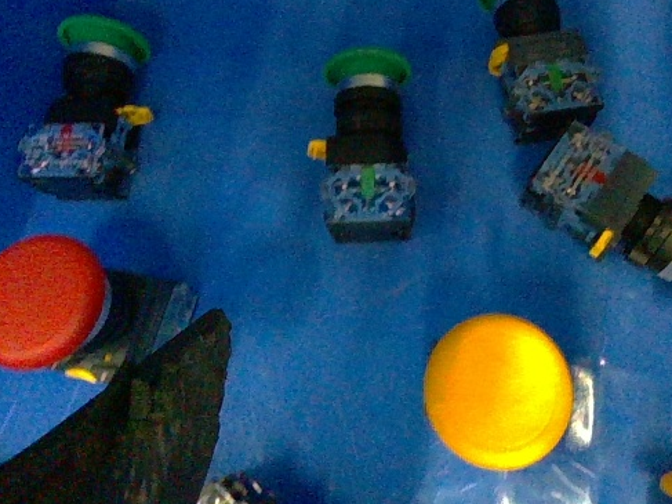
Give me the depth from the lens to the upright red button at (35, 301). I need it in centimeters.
15.7

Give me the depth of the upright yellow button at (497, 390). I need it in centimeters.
14.3

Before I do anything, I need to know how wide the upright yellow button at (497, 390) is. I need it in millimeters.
41

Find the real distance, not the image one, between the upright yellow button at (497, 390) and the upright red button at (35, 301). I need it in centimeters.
13.3

